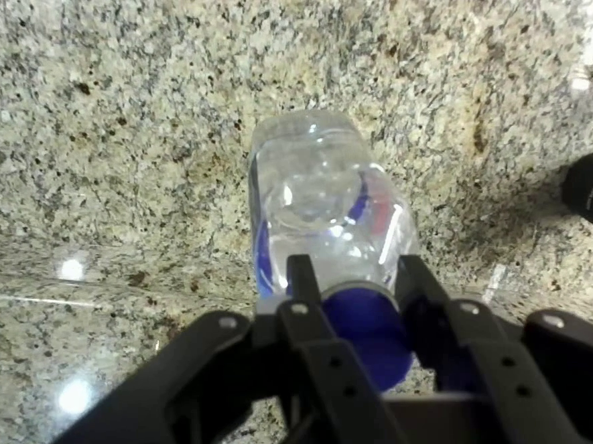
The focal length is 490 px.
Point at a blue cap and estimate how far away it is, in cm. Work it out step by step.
Position in the image: (360, 310)
Edges: (347, 287), (400, 381)
Size in the image = √((400 - 347)² + (381 - 287)²) = 108 px
Real size ≈ 3.2 cm
Depth = focal length · real size / size in the image = 490 · 3.2 / 108 = 14.5 cm
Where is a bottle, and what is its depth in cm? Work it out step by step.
Position in the image: (330, 209)
Edges: (252, 255), (416, 246)
Size in the image = √((416 - 252)² + (255 - 246)²) = 164 px
Real size ≈ 6.2 cm
Depth = focal length · real size / size in the image = 490 · 6.2 / 164 = 18.5 cm
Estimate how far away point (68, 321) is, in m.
0.412
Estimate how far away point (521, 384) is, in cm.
9.1
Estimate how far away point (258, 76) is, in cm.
44.8
